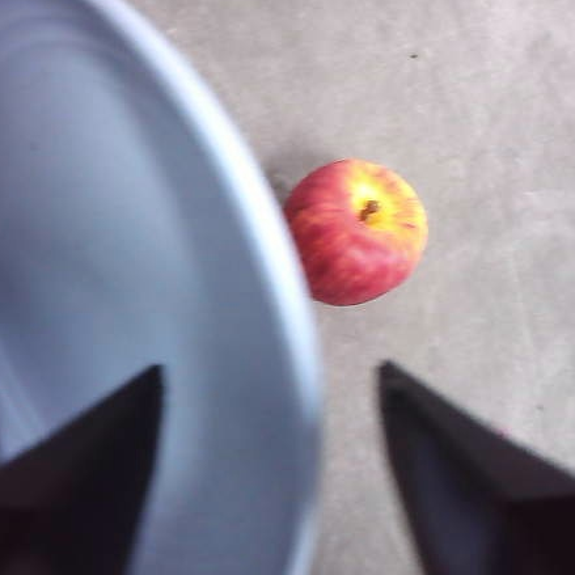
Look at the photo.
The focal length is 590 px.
Along the direction of approach, how far does the apple near 355,215 lie ahead of the tips? 16.8 cm
Along the direction of approach, how far does the plate near 79,215 lie ahead of the tips? 6.6 cm
Sighting down the gripper, is the plate near 79,215 within 3 cm of that line? no
